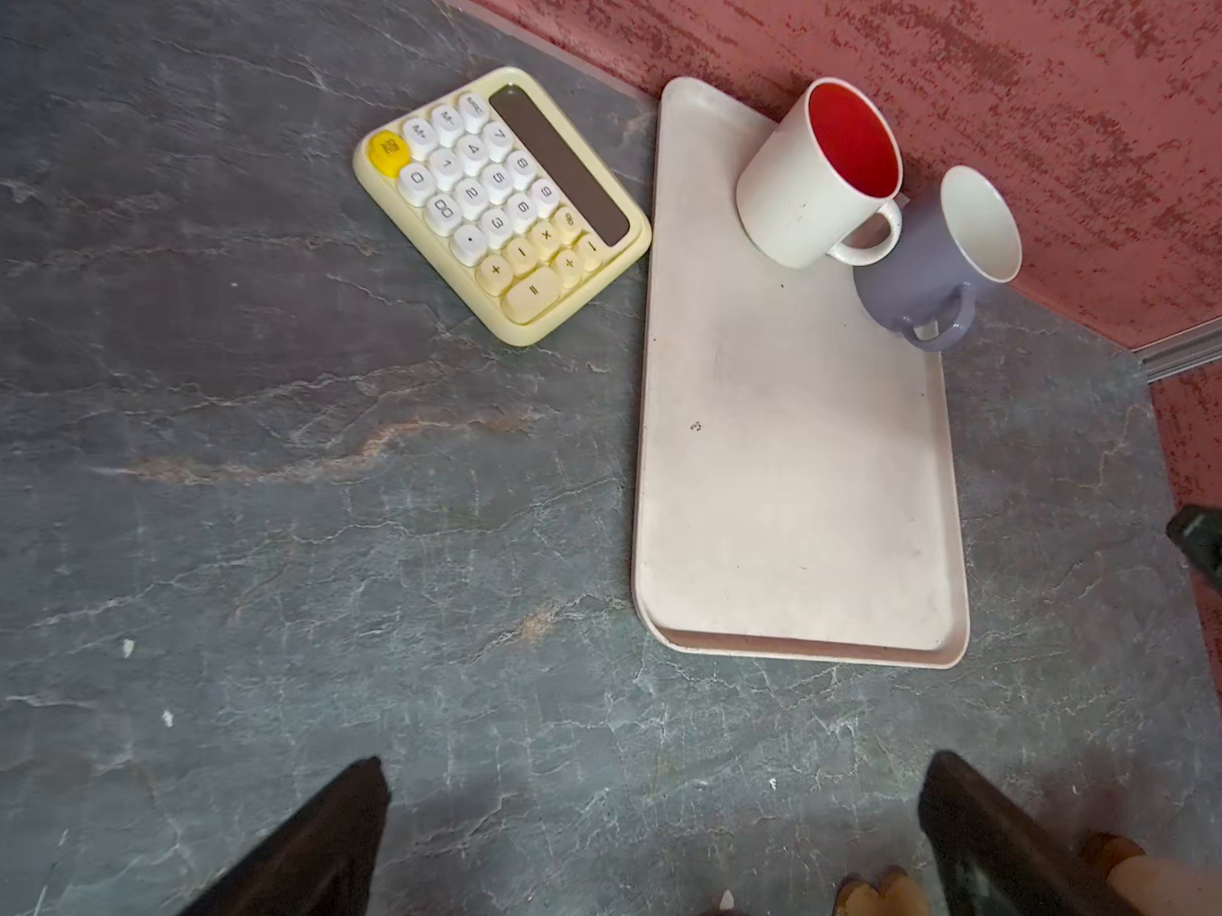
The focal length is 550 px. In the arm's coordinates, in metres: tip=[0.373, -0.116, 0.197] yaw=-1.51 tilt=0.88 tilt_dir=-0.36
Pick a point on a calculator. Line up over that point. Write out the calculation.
Calculator: at (485, 174)
Going straight down, the gripper lands at: (471, 712)
Error right in the picture ≈ -0.021 m (measured in the arm's xy plane; from this camera angle, the point appears right of the landing spot)
Error up in the picture ≈ 0.256 m
Picture right, in the arm's axes = (cos(yaw), sin(yaw)) = (cos(-1.51), sin(-1.51)) = (0.061, -0.998)
Picture up, in the arm's axes = (-sin(yaw), cos(yaw)) = (0.998, 0.061)
Move = error right * picture right + error up * picture up = -0.021 * (0.061, -0.998) + 0.256 * (0.998, 0.061) = (0.254, 0.037) m
New position = tip + move = (0.373, -0.116) + (0.254, 0.037) = (0.627, -0.079) m
Length of the move = sqrt(0.254^2 + 0.037^2) = 0.257 m
Already lined up (within 0.02 m)? 0.257 >= 0.02, so no
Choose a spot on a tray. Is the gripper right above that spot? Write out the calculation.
Tray: at (797, 517)
Going straight down, the gripper lands at: (471, 712)
Error right in the picture ≈ 0.199 m
Error up in the picture ≈ 0.105 m
Picture right, in the arm's axes = (cos(yaw), sin(yaw)) = (cos(-1.51), sin(-1.51)) = (0.061, -0.998)
Picture up, in the arm's axes = (-sin(yaw), cos(yaw)) = (0.998, 0.061)
Move = error right * picture right + error up * picture up = 0.199 * (0.061, -0.998) + 0.105 * (0.998, 0.061) = (0.117, -0.192) m
New position = tip + move = (0.373, -0.116) + (0.117, -0.192) = (0.490, -0.308) m
Length of the move = sqrt(0.117^2 + (-0.192)^2) = 0.225 m
Lined up (within 0.02 m)? 0.225 >= 0.02, so no
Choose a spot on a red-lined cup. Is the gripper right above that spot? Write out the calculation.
Red-lined cup: at (818, 181)
Going straight down, the gripper lands at: (471, 712)
Error right in the picture ≈ 0.171 m
Error up in the picture ≈ 0.288 m
Picture right, in the arm's axes = (cos(yaw), sin(yaw)) = (cos(-1.51), sin(-1.51)) = (0.061, -0.998)
Picture up, in the arm's axes = (-sin(yaw), cos(yaw)) = (0.998, 0.061)
Move = error right * picture right + error up * picture up = 0.171 * (0.061, -0.998) + 0.288 * (0.998, 0.061) = (0.298, -0.153) m
New position = tip + move = (0.373, -0.116) + (0.298, -0.153) = (0.671, -0.269) m
Length of the move = sqrt(0.298^2 + (-0.153)^2) = 0.335 m
Lined up (within 0.02 m)? 0.335 >= 0.02, so no
